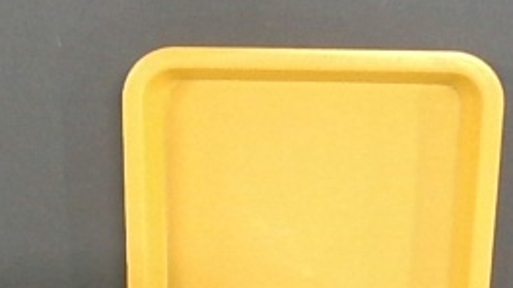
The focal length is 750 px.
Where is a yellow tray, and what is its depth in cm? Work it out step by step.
Pixel: (311, 187)
Edges: (129, 263), (488, 271)
Apparent size = √((488 - 129)² + (271 - 263)²) = 359 px
Physical size ≈ 26.3 cm
Depth = focal length × physical size / apparent size = 750 × 26.3 / 359 = 54.9 cm
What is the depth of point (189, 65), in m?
0.523
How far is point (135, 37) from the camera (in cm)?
54.5
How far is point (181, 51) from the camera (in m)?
0.521
